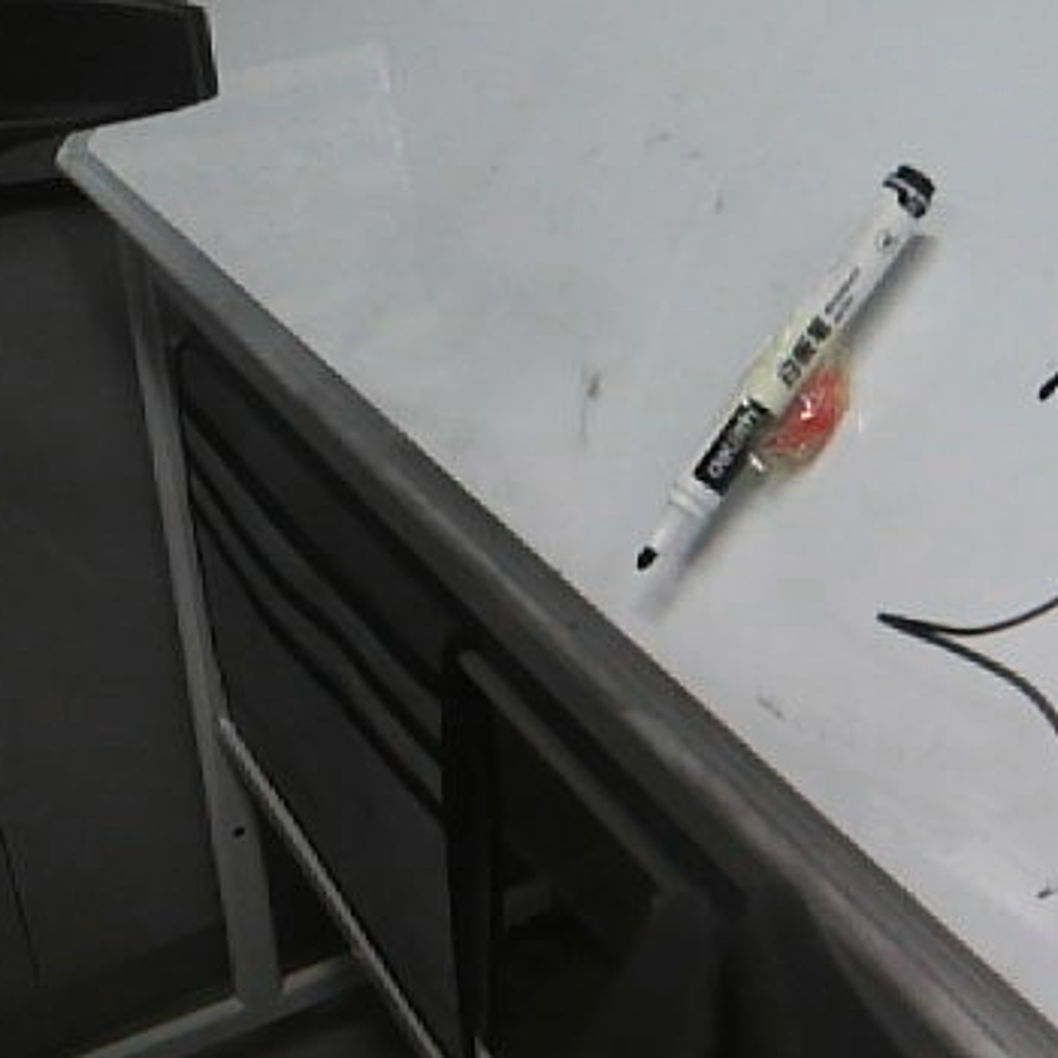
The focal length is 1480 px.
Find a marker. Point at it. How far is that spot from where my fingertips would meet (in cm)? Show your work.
Where the fingertips would meet: pixel (749, 996), depth ≈ 11.7 cm
Marker: pixel (778, 370), depth ≈ 41.5 cm
Forward = object depth - fingertip depth = 41.5 - 11.7 = 29.8 cm
Right of the fingertips ≈ 1.0 cm
Down from the fingertips ≈ -9.5 cm
Straight-line distance = sqrt(forward^2 + right^2 + down^2) = sqrt(29.8^2 + 1.0^2 + (-9.5)^2) = 31.3 cm
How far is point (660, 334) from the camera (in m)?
0.493
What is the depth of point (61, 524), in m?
1.089
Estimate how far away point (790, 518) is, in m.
0.424
